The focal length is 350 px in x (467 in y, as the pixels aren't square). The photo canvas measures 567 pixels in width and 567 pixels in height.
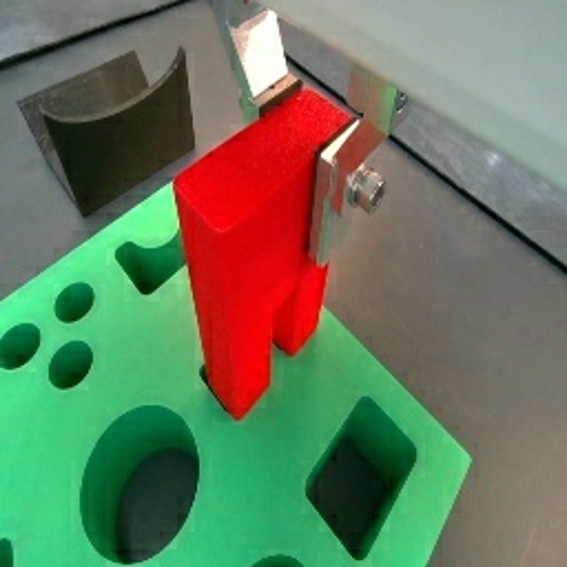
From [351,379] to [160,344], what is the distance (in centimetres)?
10.5

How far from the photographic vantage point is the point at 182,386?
0.592 ft

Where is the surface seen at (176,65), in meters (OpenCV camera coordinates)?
(-0.087, -0.142, 0.296)

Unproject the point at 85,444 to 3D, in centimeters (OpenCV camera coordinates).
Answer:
(-9.1, 5.7, 16.4)

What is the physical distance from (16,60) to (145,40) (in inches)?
5.83

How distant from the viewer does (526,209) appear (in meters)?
0.31

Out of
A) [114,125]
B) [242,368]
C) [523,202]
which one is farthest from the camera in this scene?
[523,202]

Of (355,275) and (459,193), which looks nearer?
(355,275)

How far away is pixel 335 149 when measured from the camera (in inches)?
4.62

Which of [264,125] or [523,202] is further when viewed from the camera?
[523,202]

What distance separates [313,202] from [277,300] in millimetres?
35

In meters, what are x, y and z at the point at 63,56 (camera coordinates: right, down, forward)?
(-0.262, -0.211, 0.421)

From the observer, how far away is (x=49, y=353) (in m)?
0.18

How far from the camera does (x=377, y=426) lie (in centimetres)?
19.1

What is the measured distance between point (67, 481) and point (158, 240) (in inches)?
4.54

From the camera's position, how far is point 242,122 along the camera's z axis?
0.38 metres

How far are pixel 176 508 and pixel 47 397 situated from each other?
0.268 feet

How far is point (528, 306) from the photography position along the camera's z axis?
28.1cm

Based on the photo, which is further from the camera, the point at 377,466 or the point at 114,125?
the point at 114,125

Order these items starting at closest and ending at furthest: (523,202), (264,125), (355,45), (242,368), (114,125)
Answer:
(355,45) < (264,125) < (242,368) < (114,125) < (523,202)

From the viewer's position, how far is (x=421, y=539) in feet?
0.50

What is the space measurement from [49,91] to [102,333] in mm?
239

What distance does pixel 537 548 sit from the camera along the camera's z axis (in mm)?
200
